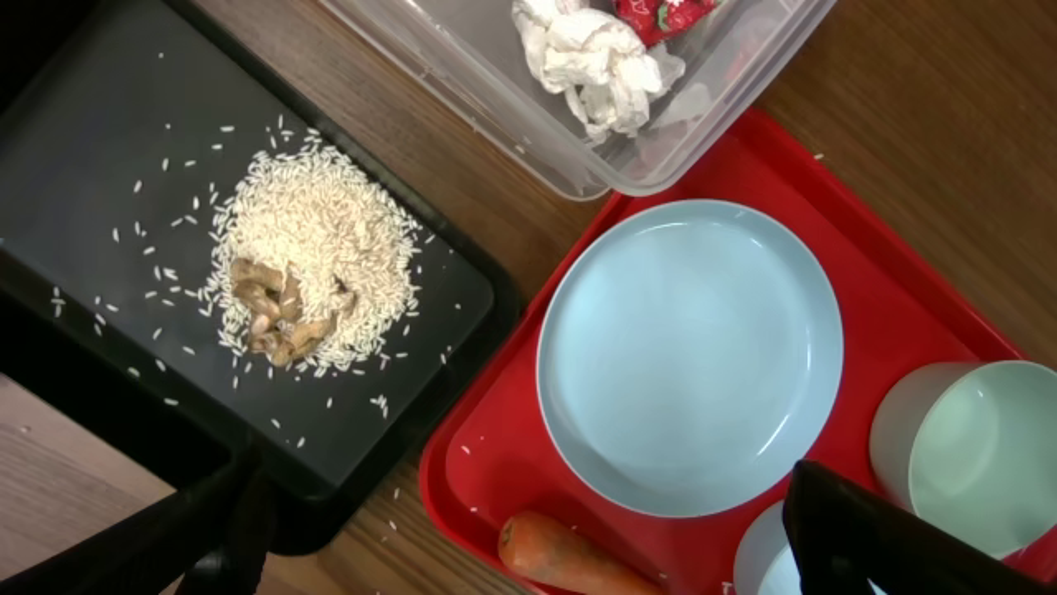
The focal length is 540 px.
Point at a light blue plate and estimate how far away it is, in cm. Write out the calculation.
Pixel: (691, 339)
Edges: (689, 200), (689, 516)
Size in the image = 516 − 200 = 316 px
Physical size ≈ 18.8 cm
Distance = focal length × physical size / size in the image = 540 × 18.8 / 316 = 32.1 cm
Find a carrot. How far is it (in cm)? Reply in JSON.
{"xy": [545, 552], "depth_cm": 29.4}
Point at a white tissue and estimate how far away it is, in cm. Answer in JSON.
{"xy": [588, 58], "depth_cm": 26.3}
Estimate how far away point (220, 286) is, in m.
0.287
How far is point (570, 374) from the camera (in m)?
0.316
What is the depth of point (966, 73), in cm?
33.5
